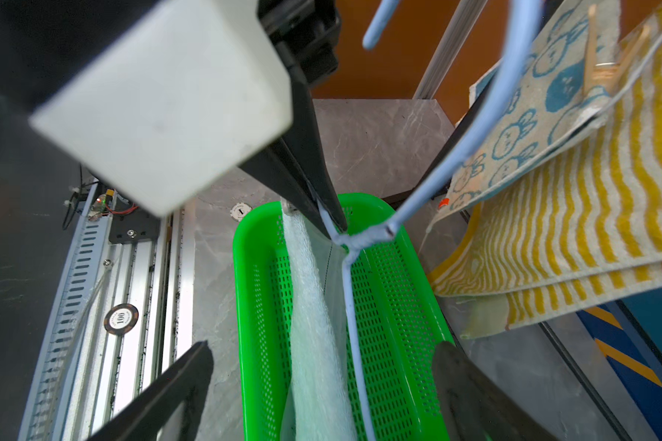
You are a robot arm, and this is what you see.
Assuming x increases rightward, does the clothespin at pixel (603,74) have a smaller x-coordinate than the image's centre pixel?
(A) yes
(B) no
(B)
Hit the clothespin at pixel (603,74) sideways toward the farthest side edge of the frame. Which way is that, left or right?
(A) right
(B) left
(B)
